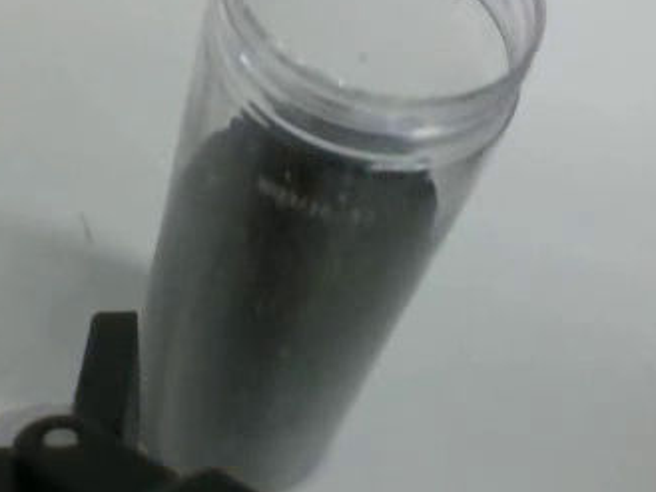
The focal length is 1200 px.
Compute the norm of the vector from the spot at pixel (x=190, y=255) to the jar at (x=316, y=234). Roughly is fine. 4 cm
Need to know how much deeper the spot at pixel (x=593, y=214) is than the spot at pixel (x=252, y=467). Roughly is fine. 10 cm
Depth to the jar at (x=316, y=234), please. Roughly is fine. 25 cm
The spot at pixel (x=190, y=255) closer than the spot at pixel (x=216, y=14)? Return a boolean. False
how far is the spot at pixel (x=593, y=214) from the spot at pixel (x=252, y=467) in real life
Roughly is fine. 17 cm
